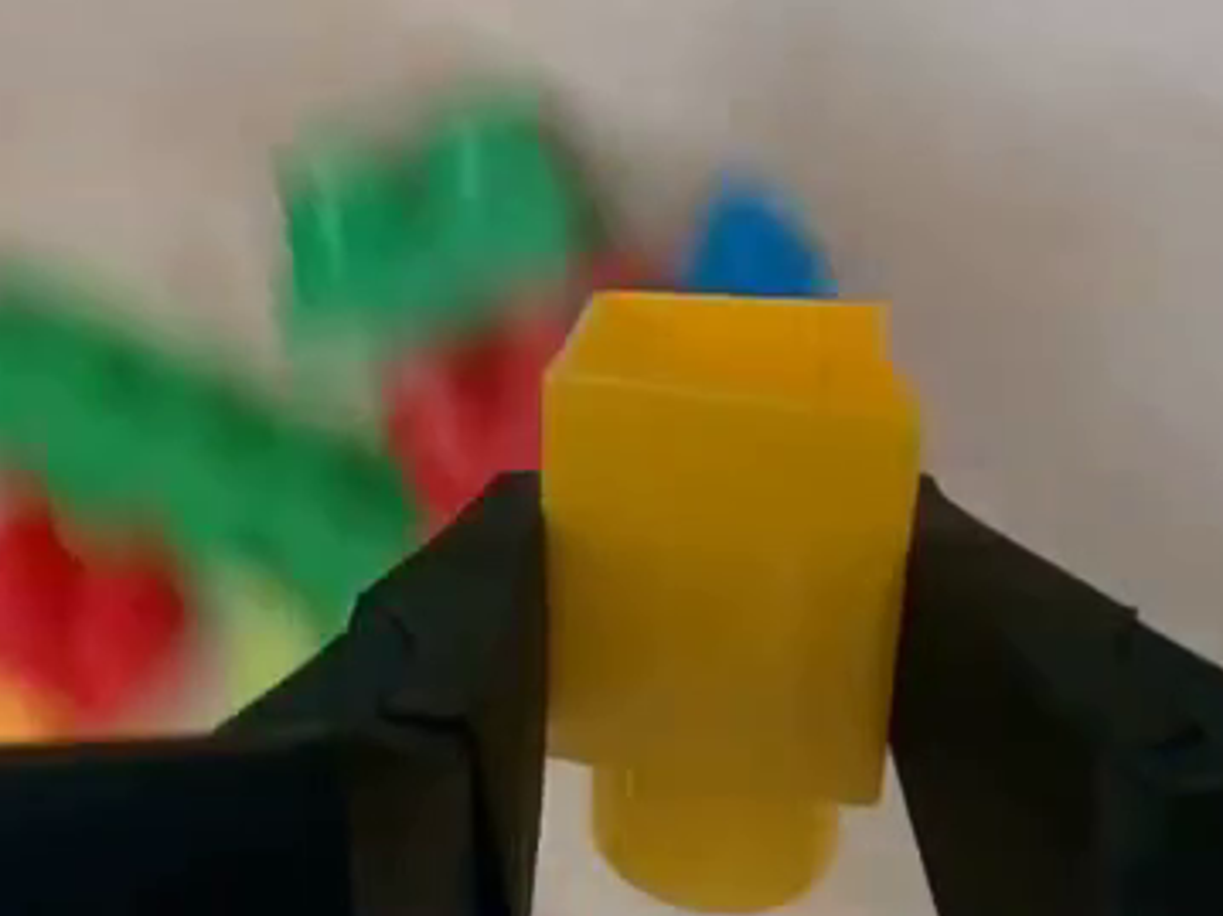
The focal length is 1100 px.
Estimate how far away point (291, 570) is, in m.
0.238
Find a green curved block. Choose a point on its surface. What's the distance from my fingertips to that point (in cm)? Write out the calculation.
Where the fingertips would meet: at (725, 512), depth ≈ 10.9 cm
Green curved block: at (63, 400), depth ≈ 23.7 cm
Forward = object depth - fingertip depth = 23.7 - 10.9 = 12.8 cm
Right of the fingertips ≈ -13.0 cm
Down from the fingertips ≈ -0.2 cm
Total distance = sqrt(forward^2 + right^2 + down^2) = sqrt(12.8^2 + (-13.0)^2 + (-0.2)^2) = 18.2 cm
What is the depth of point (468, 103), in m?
0.231
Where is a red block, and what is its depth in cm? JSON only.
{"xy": [63, 614], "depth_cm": 25.4}
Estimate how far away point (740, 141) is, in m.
0.222
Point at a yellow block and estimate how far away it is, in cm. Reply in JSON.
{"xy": [730, 403], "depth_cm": 8.6}
